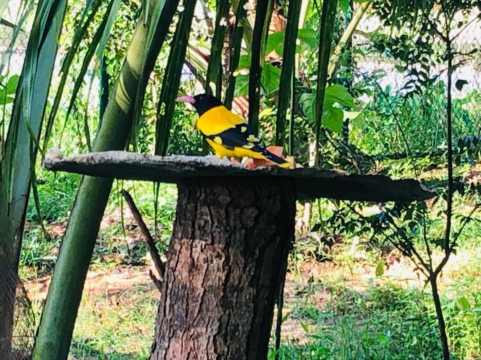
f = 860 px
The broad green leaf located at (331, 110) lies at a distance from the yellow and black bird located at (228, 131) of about 67 centimetres.
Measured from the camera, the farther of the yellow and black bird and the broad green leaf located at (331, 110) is the broad green leaf.
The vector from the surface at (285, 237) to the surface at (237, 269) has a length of 12 centimetres.
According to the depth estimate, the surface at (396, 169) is 319 centimetres from the camera.
